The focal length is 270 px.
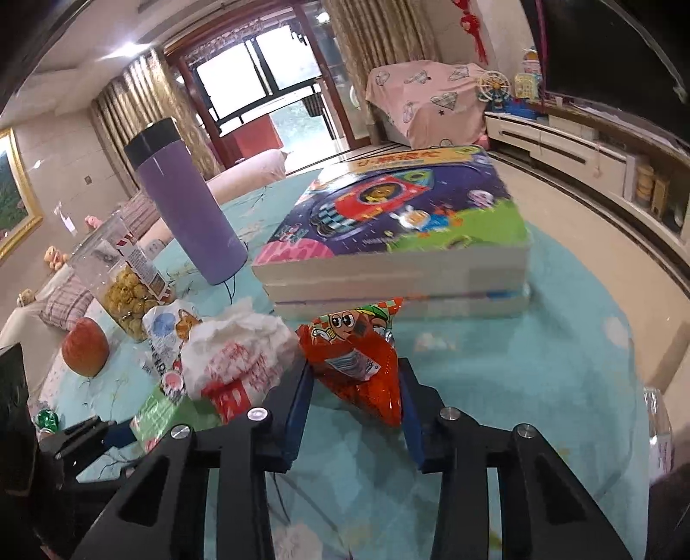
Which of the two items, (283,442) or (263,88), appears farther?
(263,88)

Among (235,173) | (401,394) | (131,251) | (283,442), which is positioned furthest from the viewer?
(235,173)

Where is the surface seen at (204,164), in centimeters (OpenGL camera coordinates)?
(-120.1, 110.3, -175.3)

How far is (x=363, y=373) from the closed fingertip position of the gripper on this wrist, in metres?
0.025

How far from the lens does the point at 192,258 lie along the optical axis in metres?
0.228

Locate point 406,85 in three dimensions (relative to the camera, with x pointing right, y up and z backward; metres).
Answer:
(0.422, 1.531, -1.415)

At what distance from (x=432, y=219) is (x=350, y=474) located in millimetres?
123

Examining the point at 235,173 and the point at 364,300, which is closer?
the point at 364,300

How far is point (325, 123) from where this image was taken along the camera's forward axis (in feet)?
8.452

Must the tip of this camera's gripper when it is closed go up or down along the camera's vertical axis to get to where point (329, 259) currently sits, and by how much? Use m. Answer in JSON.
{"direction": "up", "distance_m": 0.055}

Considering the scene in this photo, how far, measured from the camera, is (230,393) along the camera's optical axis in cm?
10.8

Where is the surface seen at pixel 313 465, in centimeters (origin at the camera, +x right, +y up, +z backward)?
(-1.5, -7.3, -9.7)

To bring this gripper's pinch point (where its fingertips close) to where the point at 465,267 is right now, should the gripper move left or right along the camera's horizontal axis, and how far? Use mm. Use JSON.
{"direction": "right", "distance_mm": 52}

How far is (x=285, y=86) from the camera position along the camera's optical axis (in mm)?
2168

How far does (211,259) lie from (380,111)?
2249 millimetres

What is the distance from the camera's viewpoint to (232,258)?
24.5cm

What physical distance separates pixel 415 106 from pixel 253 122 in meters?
1.982

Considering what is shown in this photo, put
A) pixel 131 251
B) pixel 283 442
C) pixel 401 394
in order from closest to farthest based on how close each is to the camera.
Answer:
pixel 283 442
pixel 401 394
pixel 131 251

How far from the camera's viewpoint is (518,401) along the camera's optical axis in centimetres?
8.7

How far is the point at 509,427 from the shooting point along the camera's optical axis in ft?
0.265

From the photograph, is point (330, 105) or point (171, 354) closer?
point (171, 354)

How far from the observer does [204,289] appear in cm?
25.4

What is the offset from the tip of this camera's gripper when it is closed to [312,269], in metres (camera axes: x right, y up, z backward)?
(-0.019, 0.050, -0.005)

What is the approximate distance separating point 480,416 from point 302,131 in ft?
10.622

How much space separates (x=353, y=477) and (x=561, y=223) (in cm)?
111.8

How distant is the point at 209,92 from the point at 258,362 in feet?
10.918

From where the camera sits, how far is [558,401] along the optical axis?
0.078 meters
